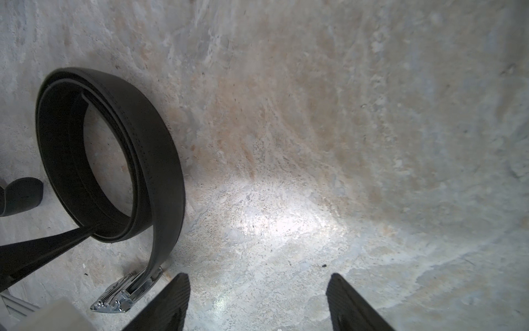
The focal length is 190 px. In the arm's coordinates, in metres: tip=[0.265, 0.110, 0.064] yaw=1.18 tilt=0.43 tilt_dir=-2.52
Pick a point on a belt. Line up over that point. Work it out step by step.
Belt: pixel (63, 147)
Spot straight below the gripper: (284, 226)
Gap right in the image ≈ -0.239 m
Gap up in the image ≈ 0.051 m
Image right, in the arm's axes = (cos(yaw), sin(yaw)) = (cos(1.18), sin(1.18)) = (0.381, 0.925)
Image up, in the arm's axes = (-sin(yaw), cos(yaw)) = (-0.925, 0.381)
Move = gap right × image right + gap up × image up = -0.239 × (0.381, 0.925) + 0.051 × (-0.925, 0.381) = (-0.138, -0.202) m
Target = tip + move = (0.265, 0.110) + (-0.138, -0.202) = (0.127, -0.092) m
Length of the move = √((-0.138)² + (-0.202)²) = 0.245 m
Lined up before the move (within 0.02 m)? 0.245 ≥ 0.02, so no
